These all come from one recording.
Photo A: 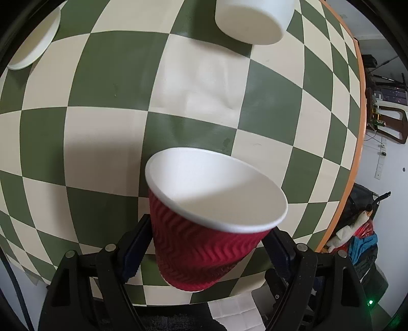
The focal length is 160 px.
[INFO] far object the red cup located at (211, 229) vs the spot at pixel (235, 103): The spot at pixel (235, 103).
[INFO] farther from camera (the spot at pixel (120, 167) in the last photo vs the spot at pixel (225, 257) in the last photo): The spot at pixel (120, 167) in the last photo.
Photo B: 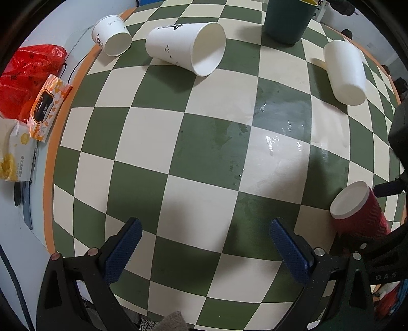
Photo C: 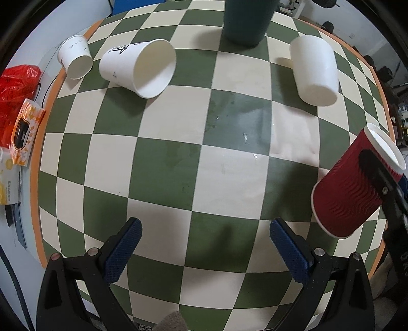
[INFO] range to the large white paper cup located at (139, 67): 13cm.
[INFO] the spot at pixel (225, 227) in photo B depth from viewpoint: 16cm.
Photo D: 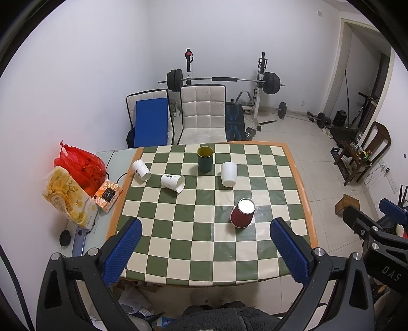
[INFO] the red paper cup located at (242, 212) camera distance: 48cm.
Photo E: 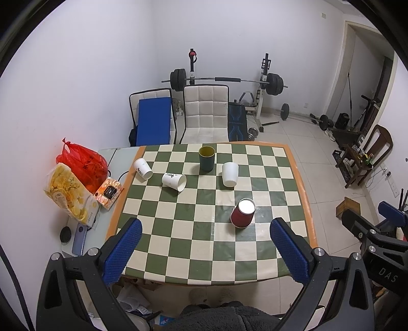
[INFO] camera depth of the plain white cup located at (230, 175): 64cm.
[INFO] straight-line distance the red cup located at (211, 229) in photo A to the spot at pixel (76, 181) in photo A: 13cm.
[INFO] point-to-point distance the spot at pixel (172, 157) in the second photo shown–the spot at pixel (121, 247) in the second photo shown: 12cm.
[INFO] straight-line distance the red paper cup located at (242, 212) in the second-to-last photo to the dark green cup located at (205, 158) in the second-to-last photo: 28cm.
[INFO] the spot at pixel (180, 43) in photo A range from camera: 10cm.
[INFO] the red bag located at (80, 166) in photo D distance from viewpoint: 56cm.
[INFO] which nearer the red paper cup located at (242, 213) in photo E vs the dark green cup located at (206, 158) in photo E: The red paper cup.
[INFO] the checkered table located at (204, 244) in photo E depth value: 52cm.
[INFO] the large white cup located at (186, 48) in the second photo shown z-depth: 12cm.
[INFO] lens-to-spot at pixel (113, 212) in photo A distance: 13cm.
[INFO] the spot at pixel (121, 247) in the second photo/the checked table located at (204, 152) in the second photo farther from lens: The checked table located at (204, 152) in the second photo.
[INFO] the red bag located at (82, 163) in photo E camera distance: 57cm.
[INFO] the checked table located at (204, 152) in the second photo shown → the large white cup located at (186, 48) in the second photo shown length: 12cm.
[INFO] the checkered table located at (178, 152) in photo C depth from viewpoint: 17cm.
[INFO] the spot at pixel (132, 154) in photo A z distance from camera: 12cm.
